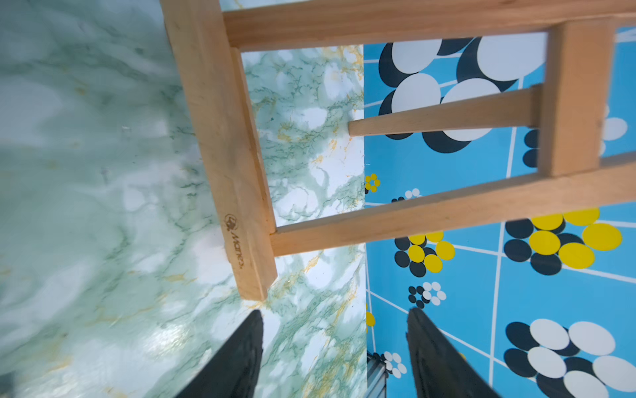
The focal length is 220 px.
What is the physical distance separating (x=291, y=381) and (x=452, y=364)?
266 mm

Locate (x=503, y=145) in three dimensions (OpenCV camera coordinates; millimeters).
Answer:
(224, -59, 288)

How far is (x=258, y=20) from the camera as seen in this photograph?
12.9 centimetres

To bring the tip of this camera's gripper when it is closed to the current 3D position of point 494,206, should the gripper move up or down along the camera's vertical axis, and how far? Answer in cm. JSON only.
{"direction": "up", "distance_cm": 4.5}

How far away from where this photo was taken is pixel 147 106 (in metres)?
0.148

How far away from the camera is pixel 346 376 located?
351 millimetres

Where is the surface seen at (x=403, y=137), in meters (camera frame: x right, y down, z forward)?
(0.119, -0.088, 0.365)

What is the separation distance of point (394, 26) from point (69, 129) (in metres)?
0.185

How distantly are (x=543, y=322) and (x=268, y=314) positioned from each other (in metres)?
0.335

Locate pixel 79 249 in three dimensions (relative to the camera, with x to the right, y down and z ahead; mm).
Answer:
(-145, 30, 128)

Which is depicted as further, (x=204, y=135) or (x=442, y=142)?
(x=442, y=142)

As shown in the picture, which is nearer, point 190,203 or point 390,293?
point 190,203

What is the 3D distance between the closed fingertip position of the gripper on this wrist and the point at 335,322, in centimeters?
25.6

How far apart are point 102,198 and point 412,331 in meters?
0.182

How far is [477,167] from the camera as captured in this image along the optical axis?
306 millimetres

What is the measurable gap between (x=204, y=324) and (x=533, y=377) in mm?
402

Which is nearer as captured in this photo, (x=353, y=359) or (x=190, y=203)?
(x=190, y=203)

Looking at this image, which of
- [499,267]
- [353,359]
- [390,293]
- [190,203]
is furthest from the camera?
[390,293]

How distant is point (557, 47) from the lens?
10.1 centimetres

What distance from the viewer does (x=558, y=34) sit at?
10.0cm

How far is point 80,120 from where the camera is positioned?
12.6 cm

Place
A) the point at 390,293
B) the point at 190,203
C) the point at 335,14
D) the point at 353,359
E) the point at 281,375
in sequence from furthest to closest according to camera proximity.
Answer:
the point at 390,293, the point at 353,359, the point at 281,375, the point at 190,203, the point at 335,14

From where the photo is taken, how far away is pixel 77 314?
0.421ft

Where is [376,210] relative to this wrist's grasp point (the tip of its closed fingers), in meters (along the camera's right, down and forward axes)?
(0.029, -0.041, 0.049)

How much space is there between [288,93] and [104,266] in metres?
0.198

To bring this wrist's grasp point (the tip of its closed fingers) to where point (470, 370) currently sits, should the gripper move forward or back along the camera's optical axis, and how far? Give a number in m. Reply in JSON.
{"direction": "back", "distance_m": 0.034}

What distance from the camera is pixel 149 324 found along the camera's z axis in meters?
0.155
